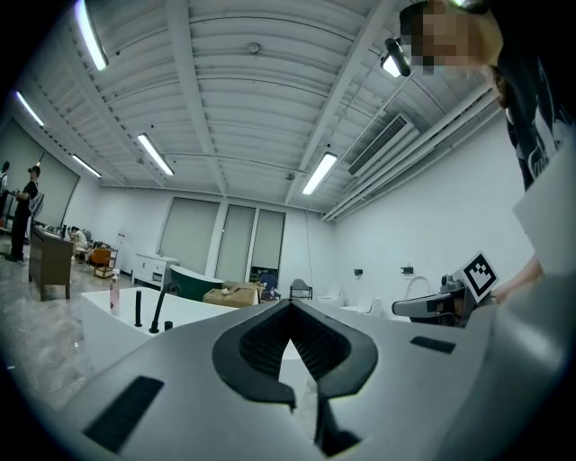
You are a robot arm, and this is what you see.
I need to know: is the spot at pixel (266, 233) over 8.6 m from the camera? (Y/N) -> N.
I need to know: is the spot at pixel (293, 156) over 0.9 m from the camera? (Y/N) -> Y.
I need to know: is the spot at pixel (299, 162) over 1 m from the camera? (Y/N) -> Y.
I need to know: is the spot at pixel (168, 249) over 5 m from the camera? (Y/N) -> N.
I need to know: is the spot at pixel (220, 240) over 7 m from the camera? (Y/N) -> N.
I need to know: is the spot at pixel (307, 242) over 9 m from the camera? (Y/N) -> N.
